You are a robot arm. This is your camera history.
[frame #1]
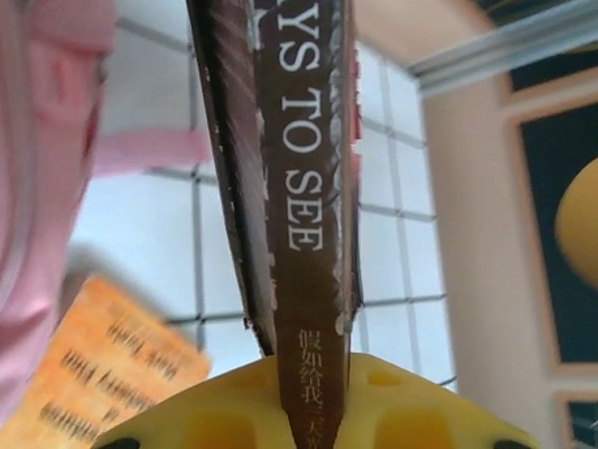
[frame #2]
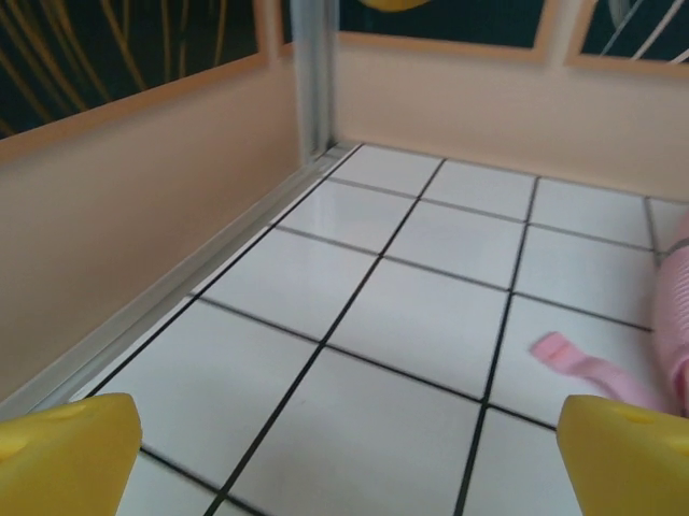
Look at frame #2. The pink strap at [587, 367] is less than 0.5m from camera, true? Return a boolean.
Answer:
True
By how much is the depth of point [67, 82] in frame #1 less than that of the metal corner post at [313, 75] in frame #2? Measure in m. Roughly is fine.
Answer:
0.25m
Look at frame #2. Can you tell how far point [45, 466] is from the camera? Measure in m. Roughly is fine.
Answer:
About 0.07m
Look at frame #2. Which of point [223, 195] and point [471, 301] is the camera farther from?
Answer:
Point [223, 195]
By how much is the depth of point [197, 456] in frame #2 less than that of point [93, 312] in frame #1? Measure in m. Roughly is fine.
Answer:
0.06m
